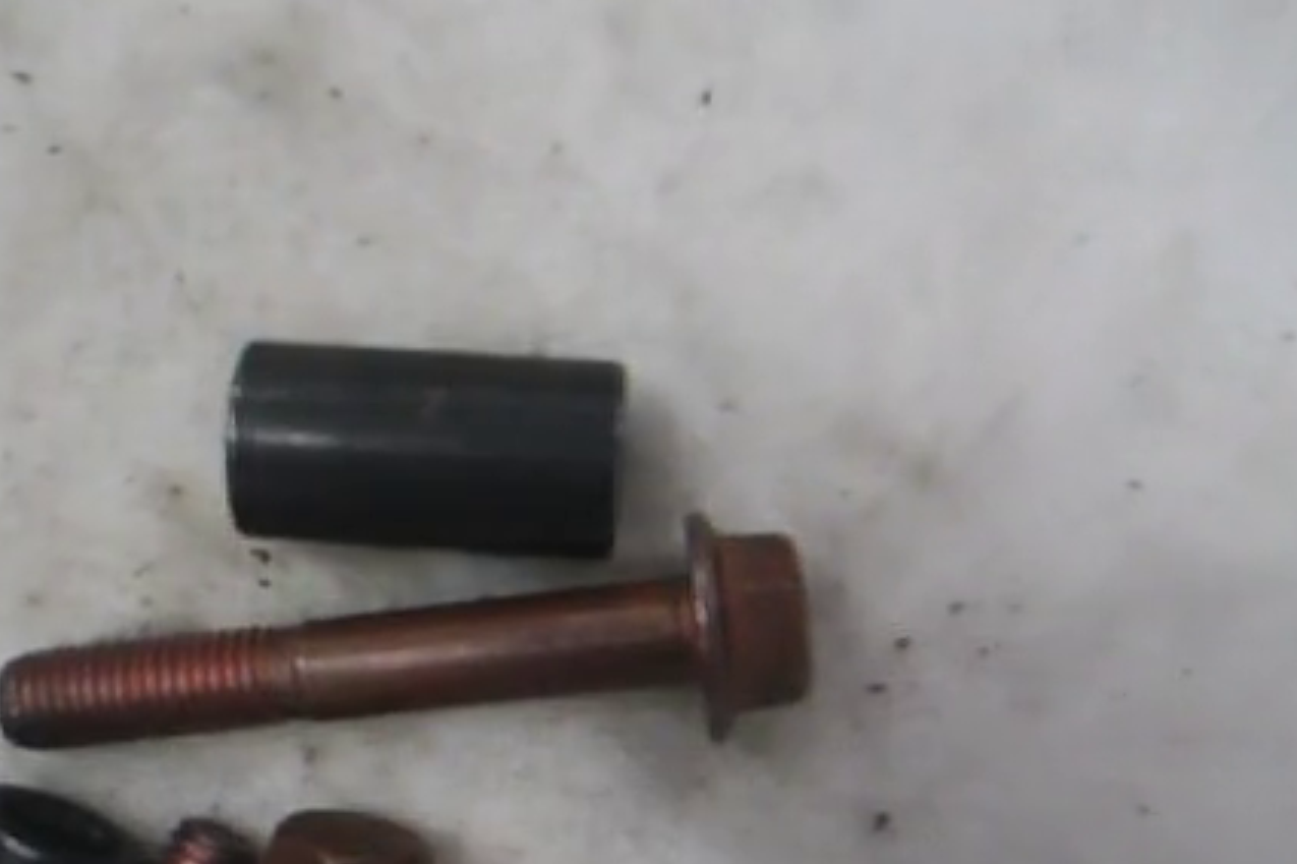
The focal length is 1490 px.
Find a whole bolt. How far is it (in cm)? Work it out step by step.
Position in the image: (410, 654)
Edges: (137, 635), (806, 625)
Span in pixels = sqrt((806 - 137)^2 + (635 - 625)^2) = 669 px
Actual span: about 6.3 cm
Distance from the camera = focal length * actual span / span in pixels = 1490 * 6.3 / 669 = 14.0 cm
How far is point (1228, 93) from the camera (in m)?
0.13
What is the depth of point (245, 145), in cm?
14.0
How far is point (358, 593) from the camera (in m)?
0.14
